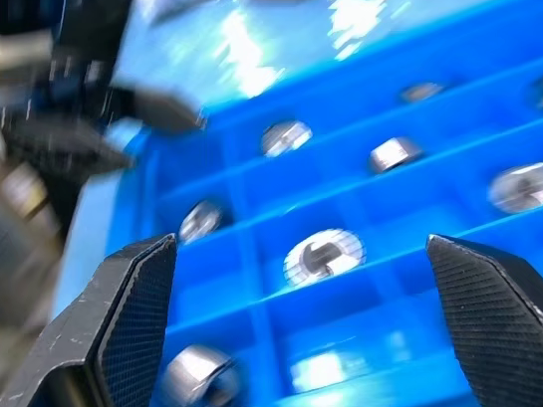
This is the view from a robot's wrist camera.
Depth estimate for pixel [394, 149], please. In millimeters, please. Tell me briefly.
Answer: 206 millimetres.
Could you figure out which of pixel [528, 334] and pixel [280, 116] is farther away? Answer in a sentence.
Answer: That would be pixel [280, 116].
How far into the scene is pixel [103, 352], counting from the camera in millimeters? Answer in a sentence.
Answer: It's about 58 millimetres away.
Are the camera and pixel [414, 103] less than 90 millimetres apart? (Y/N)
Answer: N
